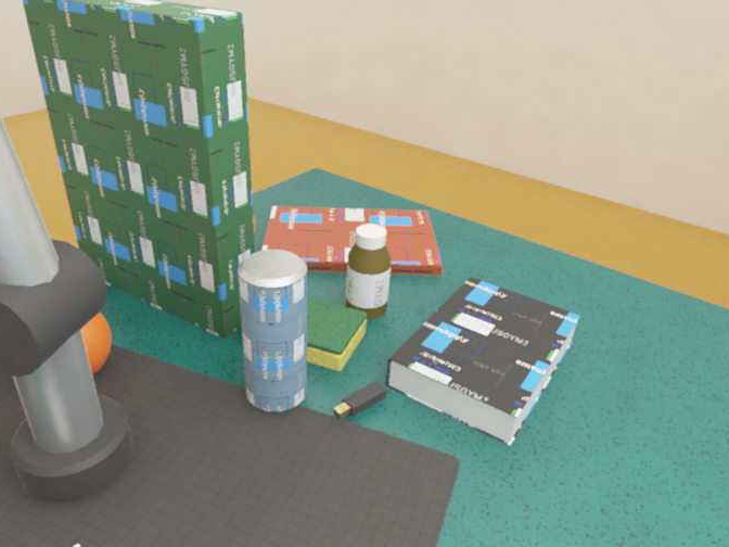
How far off is the book at (484,357) from the box at (153,147)? Use metres.
0.348

Let me know the depth of the box at (153,147). Use metres.
0.516

In this image, is the spot at (79,352) over 0.3 m away from the camera? (Y/N)
Y

camera to the book at (484,357) distance pls
Use metres.
0.535

Report the depth value at the spot at (229,185). Use metres.
0.519

which is nearer, the spot at (150,264) or the plug at (361,399)
plug at (361,399)

